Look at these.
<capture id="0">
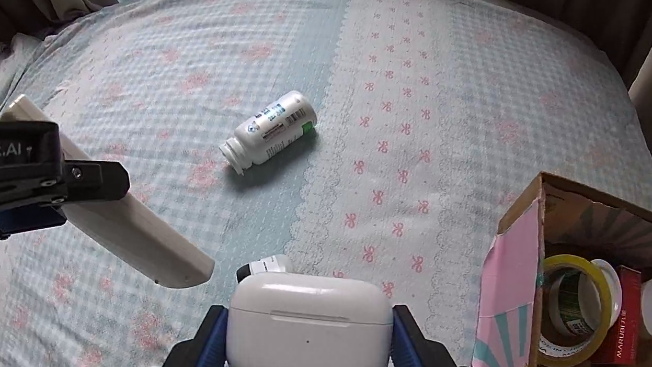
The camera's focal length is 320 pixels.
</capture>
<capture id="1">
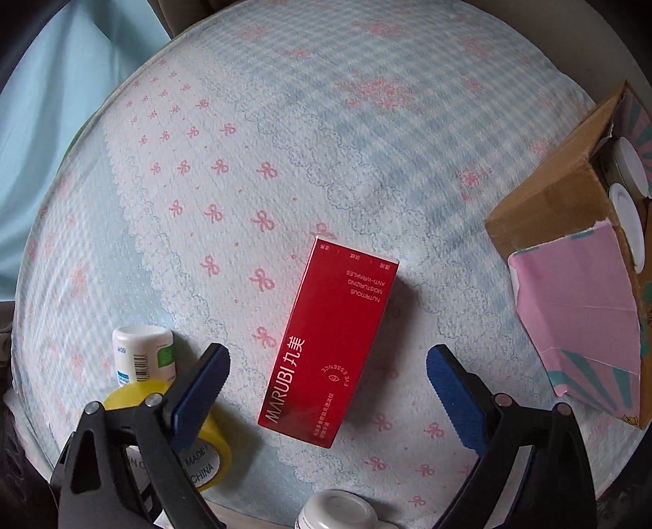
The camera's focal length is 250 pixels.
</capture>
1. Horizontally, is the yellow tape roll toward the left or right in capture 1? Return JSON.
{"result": "left"}
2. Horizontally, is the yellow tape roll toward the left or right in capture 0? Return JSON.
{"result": "right"}
